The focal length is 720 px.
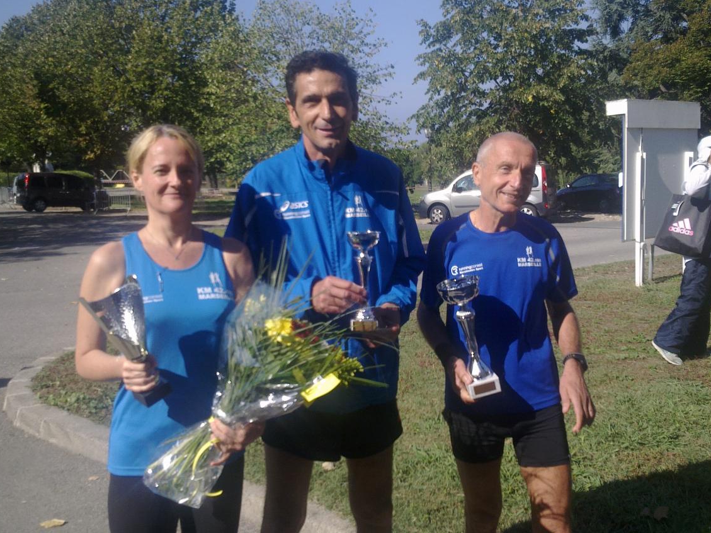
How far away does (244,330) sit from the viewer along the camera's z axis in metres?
2.21

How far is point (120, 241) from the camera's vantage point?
7.86ft

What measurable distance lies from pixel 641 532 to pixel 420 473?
51.5 inches

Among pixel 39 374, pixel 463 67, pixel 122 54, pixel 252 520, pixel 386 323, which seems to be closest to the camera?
pixel 386 323

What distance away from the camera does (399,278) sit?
279 centimetres

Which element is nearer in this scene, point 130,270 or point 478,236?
point 130,270

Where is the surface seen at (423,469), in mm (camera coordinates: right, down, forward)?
(423, 1265, 4463)

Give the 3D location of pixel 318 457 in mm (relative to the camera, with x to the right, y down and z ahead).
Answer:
(-141, 728, 2728)

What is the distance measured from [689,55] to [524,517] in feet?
109

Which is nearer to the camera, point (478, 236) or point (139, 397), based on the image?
point (139, 397)

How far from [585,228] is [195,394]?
73.1ft

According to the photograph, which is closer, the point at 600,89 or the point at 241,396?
the point at 241,396

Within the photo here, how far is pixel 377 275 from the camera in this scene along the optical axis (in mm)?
2701

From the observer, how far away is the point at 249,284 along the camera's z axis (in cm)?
249

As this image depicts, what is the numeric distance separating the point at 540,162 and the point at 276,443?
971 inches

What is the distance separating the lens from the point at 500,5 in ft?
86.6

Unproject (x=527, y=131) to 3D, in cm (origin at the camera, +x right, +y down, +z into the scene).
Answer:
(673, -527, 2797)

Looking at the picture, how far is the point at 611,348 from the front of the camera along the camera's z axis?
7.16 m

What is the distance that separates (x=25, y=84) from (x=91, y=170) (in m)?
26.0

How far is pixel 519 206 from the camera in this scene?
108 inches

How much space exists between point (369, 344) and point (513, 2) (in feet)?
88.3

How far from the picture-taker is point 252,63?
60.4 ft

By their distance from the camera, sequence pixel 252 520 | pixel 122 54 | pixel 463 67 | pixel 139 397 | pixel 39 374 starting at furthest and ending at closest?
pixel 122 54
pixel 463 67
pixel 39 374
pixel 252 520
pixel 139 397
